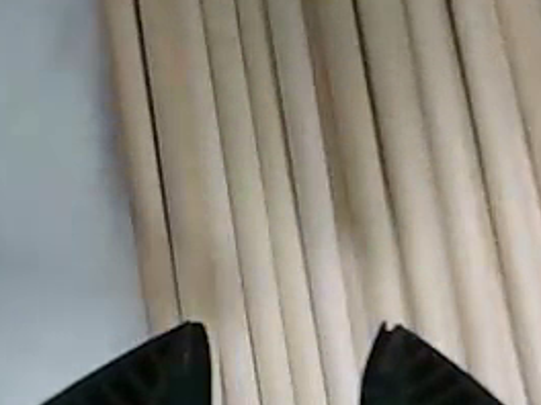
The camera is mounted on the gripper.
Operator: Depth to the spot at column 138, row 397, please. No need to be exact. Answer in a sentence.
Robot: The depth of the spot at column 138, row 397 is 110 mm.
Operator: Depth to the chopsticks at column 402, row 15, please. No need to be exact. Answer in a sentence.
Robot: The depth of the chopsticks at column 402, row 15 is 155 mm.
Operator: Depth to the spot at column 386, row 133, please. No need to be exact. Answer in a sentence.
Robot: The depth of the spot at column 386, row 133 is 156 mm.
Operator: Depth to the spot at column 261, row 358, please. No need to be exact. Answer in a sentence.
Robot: The depth of the spot at column 261, row 358 is 155 mm.
